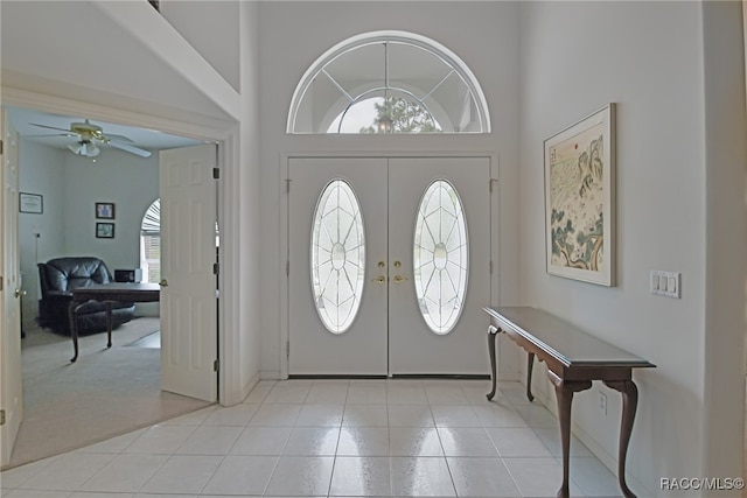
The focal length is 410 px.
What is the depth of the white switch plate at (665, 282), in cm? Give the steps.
Endpoints: (650, 284), (680, 284)
True span ~ 14.0 cm
Span in pixels = 680 - 650 = 30 px
Distance = focal length * true span / span in pixels = 410 * 14.0 / 30 = 191.3 cm
